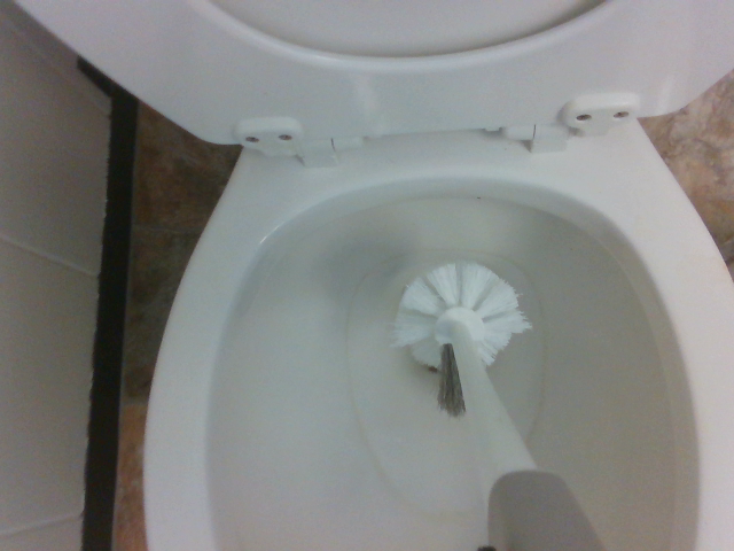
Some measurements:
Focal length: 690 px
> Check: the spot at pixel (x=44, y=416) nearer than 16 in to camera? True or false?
False
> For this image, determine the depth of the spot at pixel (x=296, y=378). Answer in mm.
Roughly 530 mm
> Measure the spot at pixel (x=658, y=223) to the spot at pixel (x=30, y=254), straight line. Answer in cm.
Roughly 56.9 cm
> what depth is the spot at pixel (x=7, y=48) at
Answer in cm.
Roughly 65.5 cm
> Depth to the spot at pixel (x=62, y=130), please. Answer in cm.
Roughly 73.7 cm
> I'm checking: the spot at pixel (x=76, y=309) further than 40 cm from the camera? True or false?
True
